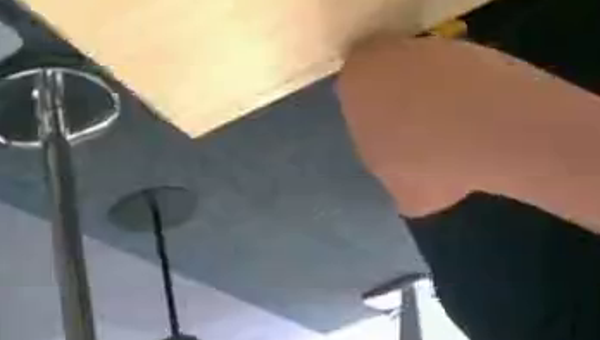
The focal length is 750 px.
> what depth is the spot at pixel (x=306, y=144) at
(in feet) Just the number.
7.5
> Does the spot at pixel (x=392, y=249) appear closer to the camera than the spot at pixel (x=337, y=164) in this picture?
no
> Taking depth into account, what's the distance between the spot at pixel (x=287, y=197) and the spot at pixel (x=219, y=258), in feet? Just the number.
1.6
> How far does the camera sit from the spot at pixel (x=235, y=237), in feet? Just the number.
9.1
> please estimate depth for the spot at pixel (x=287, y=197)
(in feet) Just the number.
8.5
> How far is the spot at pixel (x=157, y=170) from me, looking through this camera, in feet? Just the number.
7.2
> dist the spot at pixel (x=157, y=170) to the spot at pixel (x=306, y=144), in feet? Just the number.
1.5
